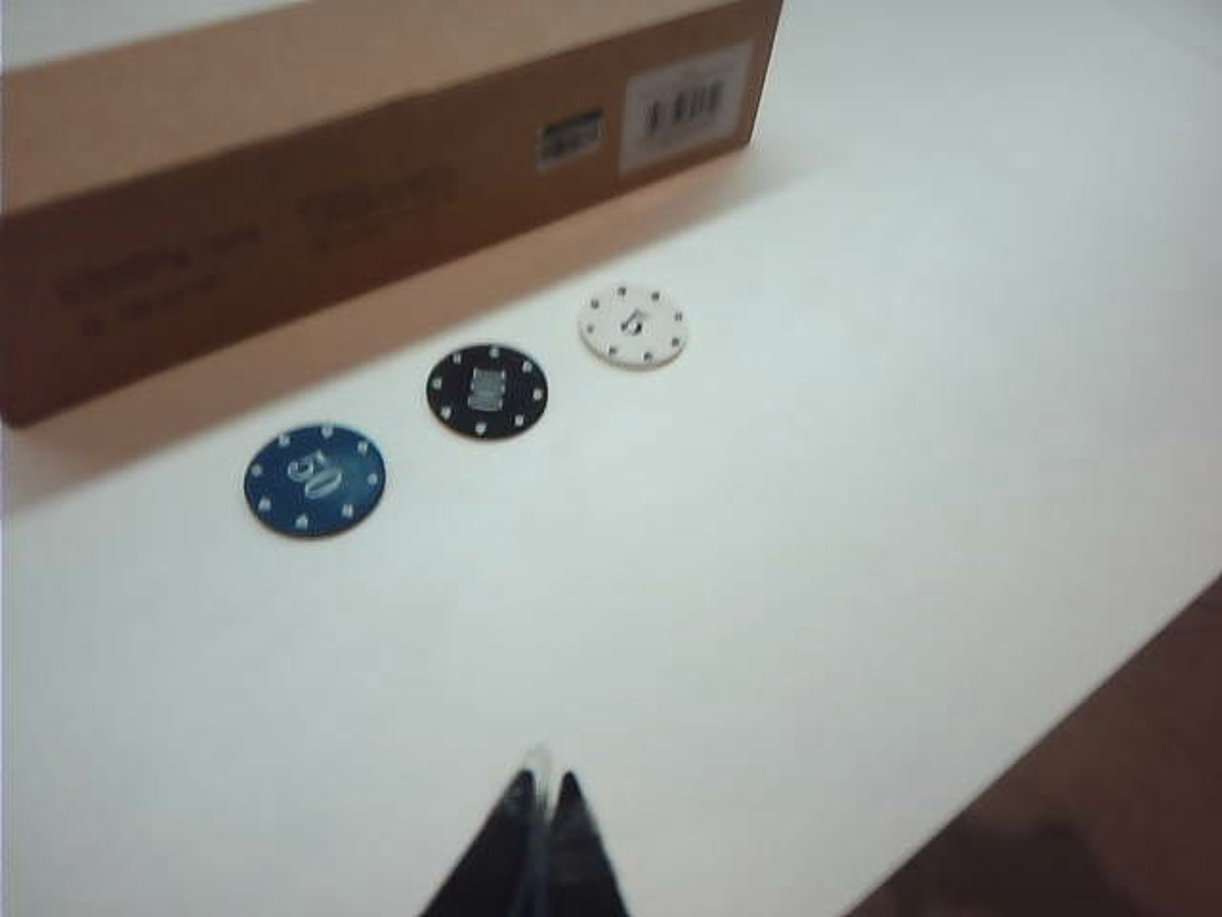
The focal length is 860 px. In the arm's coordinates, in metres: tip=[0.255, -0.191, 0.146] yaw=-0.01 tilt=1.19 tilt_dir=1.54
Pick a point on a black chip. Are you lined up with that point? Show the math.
Black chip: at (487, 390)
Going straight down, the gripper lands: below the image
Gap right in the image ≈ -0.032 m
Gap up in the image ≈ 0.165 m
Image right, in the arm's axes = (cos(yaw), sin(yaw)) = (cos(-0.01), sin(-0.01)) = (1.000, -0.010)
Image up, in the arm's axes = (-sin(yaw), cos(yaw)) = (0.010, 1.000)
Move = gap right * image right + gap up * image up = -0.032 * (1.000, -0.010) + 0.165 * (0.010, 1.000) = (-0.030, 0.165) m
Target = tip + move = (0.255, -0.191) + (-0.030, 0.165) = (0.225, -0.026) m
Length of the move = sqrt((-0.030)^2 + 0.165^2) = 0.168 m
Lined up (within 0.02 m)? 0.168 >= 0.02, so no
